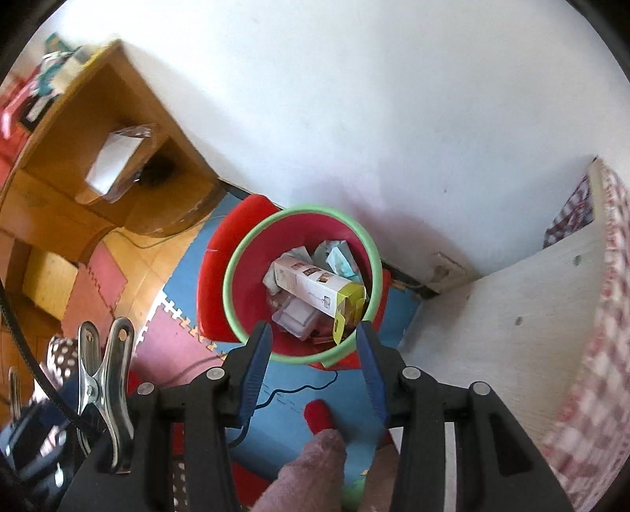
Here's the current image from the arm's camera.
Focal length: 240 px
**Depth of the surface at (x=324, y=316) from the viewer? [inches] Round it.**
It's 18 in away.

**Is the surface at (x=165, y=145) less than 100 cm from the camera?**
Yes.

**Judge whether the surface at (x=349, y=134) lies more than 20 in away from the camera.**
No.

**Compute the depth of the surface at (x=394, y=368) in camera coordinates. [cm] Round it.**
The surface at (x=394, y=368) sits about 8 cm away.

